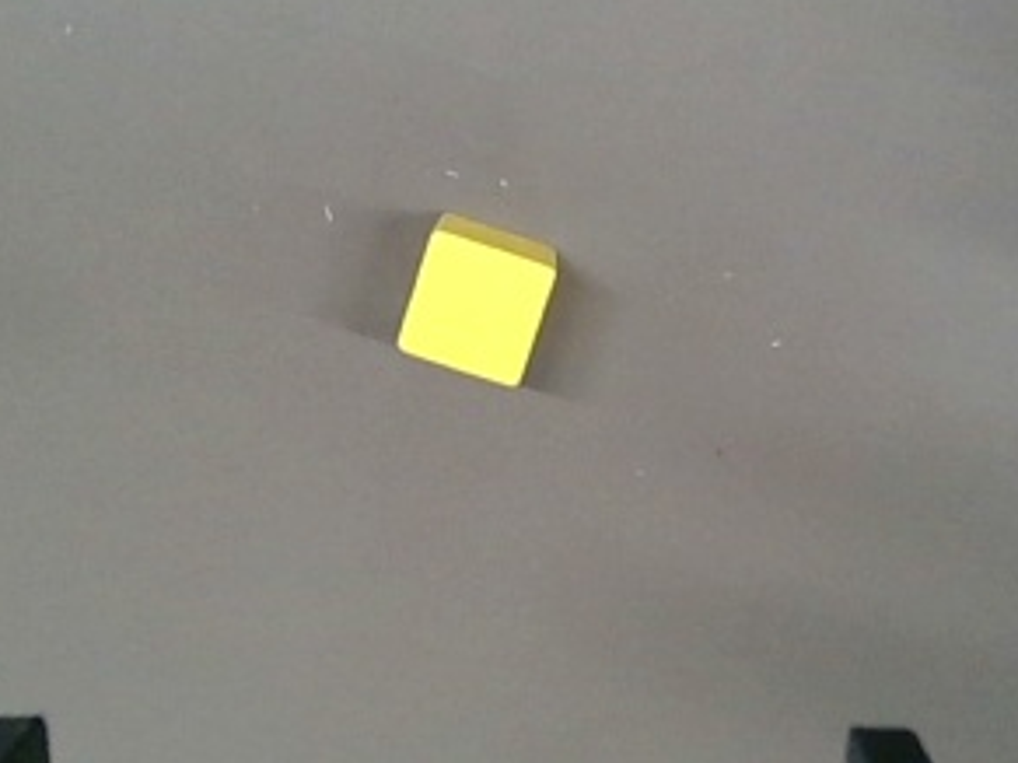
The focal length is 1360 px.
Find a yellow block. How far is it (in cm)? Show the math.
Position in the image: (484, 278)
Edges: (455, 370), (501, 233)
Size in pixels = sqrt((501 - 455)**2 + (370 - 233)**2) = 145 px
Physical size ~ 5.5 cm
Depth = focal length * physical size / size in pixels = 1360 * 5.5 / 145 = 51.6 cm
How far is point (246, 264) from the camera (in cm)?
56.5
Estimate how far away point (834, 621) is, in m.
0.585
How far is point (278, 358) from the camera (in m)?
0.572
